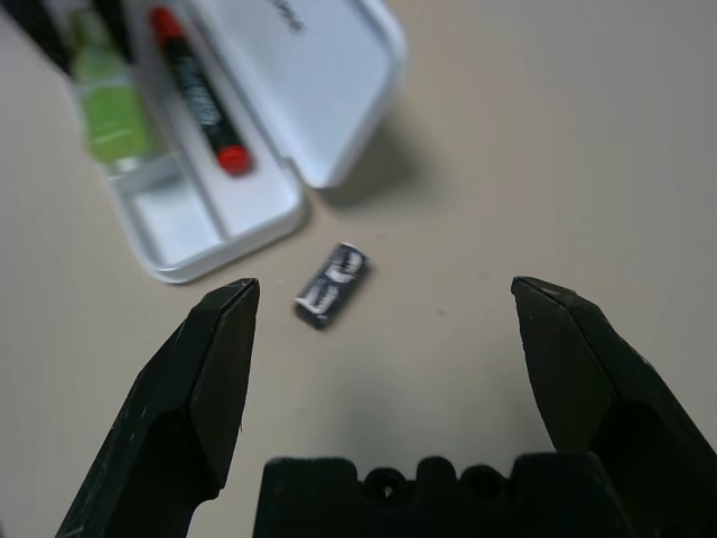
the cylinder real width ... 0.8 inches
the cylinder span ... 1.7 inches
